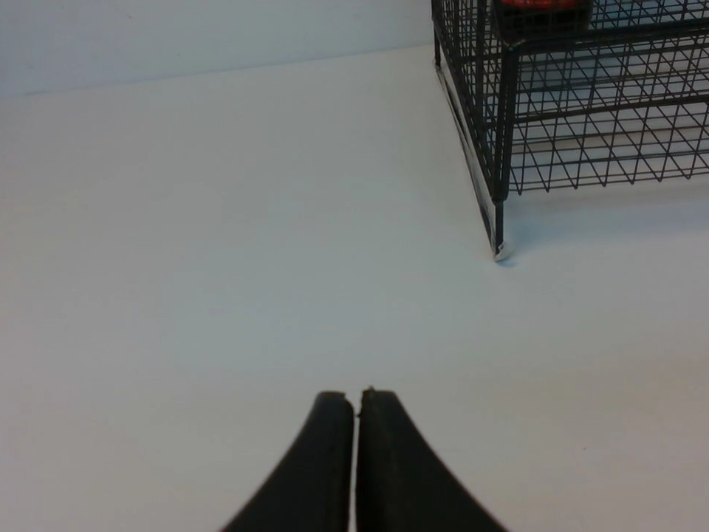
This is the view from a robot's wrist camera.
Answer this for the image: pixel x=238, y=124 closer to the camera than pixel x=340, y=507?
No.
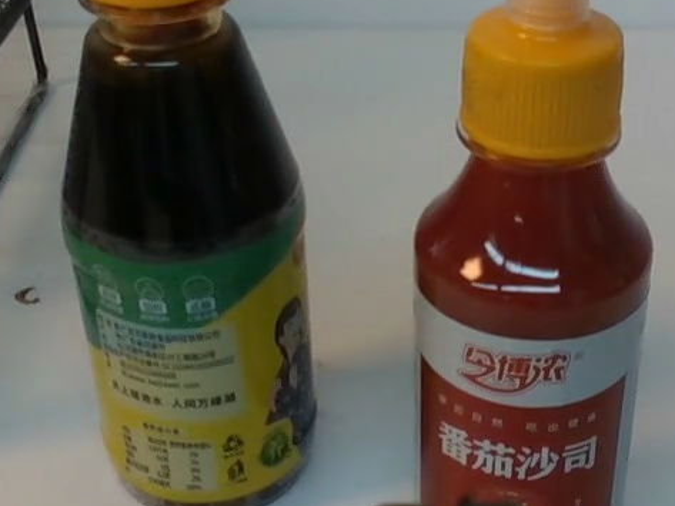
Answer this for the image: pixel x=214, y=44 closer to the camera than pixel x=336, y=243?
Yes.
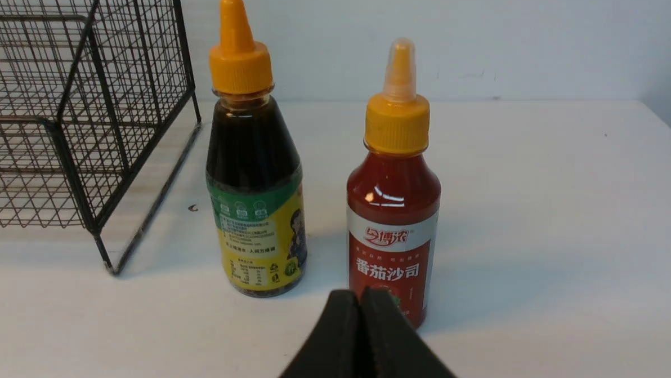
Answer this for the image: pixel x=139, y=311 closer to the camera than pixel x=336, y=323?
No.
